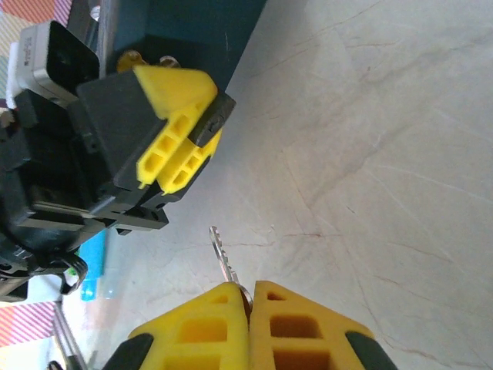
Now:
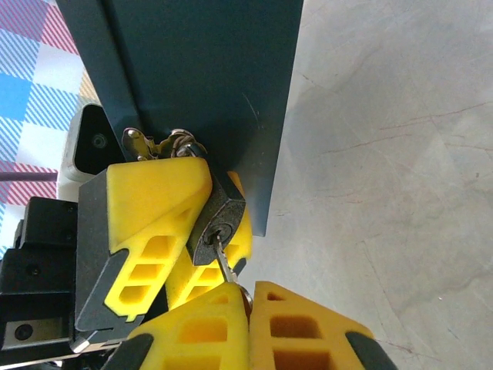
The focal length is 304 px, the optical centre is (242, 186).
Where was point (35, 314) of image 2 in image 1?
moved
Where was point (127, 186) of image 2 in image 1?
moved
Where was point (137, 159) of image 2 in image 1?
moved
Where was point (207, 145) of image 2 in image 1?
moved
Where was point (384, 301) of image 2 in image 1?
[298, 199]
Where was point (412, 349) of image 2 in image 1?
[320, 233]
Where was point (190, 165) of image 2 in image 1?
moved
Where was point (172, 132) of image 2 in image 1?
moved
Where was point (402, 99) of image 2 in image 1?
[312, 13]
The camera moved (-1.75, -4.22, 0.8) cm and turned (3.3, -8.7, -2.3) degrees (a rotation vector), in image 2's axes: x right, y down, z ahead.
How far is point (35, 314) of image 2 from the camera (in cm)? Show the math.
In image 1: it moved, so can't triangulate
Depth by eye: about 12.3 cm
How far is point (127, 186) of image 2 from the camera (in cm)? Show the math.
In image 1: it moved, so can't triangulate
Depth by eye: about 10.0 cm
